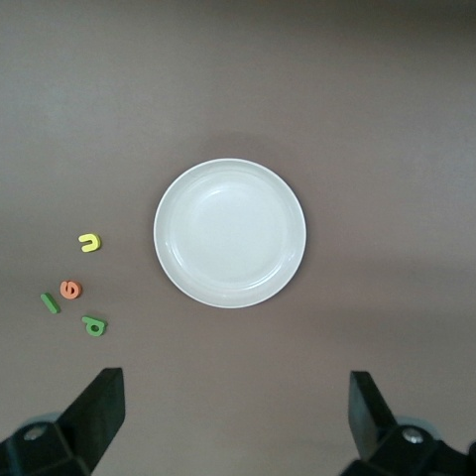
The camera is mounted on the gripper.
> Should the TCP slide left or right to align with the beige plate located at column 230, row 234?
left
> What distance separates the beige plate from the camera?
around 52.2cm
